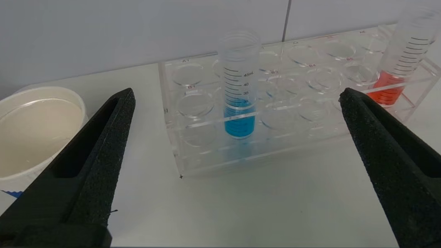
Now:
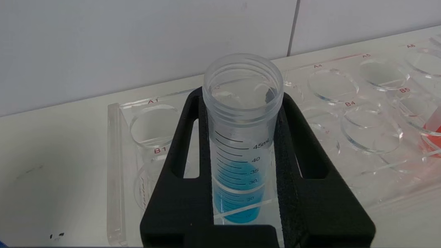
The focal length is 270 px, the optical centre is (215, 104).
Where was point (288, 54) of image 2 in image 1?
[283, 40]
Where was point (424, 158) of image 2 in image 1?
hidden
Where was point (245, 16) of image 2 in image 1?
[250, 9]
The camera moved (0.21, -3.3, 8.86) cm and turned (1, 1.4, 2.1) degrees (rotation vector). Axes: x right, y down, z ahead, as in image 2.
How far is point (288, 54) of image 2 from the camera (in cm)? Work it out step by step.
In image 1: (283, 40)
Lens distortion: small
Without the rotation = (283, 40) rotated by (-1, -1.4, -2.1) degrees = (273, 43)
Shift in x = 273 - 288 = -15 px
Pixels from centre = 273 - 215 = 58 px
Depth = (focal length × move right - pixels from centre × move ahead) / shift = (270 × 0.21 - 58 × 8.86) / (-15) = (56.7 - 513.88) / (-15) = -457.18 / (-15) = 30.5 cm
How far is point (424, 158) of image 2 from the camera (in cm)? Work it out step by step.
In image 1: hidden, so can't triangulate
Depth by eye ≈ 21.8 cm
